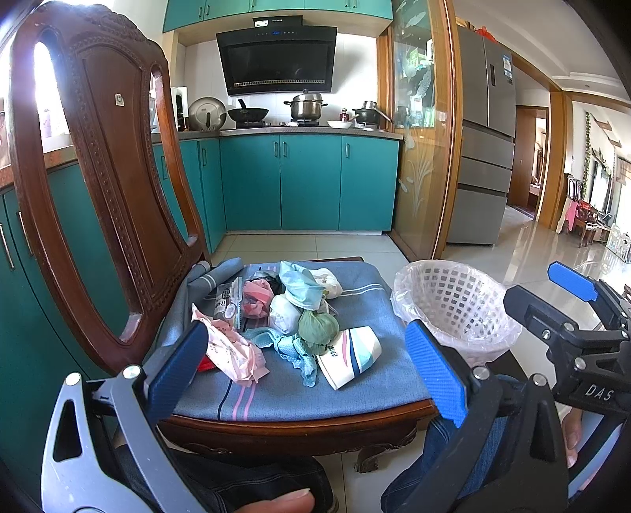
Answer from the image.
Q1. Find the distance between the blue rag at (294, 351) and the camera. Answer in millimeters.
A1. About 329 millimeters from the camera.

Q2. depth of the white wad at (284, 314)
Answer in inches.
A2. Its depth is about 14.1 inches.

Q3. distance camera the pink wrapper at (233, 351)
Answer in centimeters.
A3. I'd say 26.6 centimeters.

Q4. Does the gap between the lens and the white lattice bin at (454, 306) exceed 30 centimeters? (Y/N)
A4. Y

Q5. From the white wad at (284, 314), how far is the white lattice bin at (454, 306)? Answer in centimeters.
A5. 42.9 centimeters

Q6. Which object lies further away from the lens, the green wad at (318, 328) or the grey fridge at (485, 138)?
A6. That would be the grey fridge.

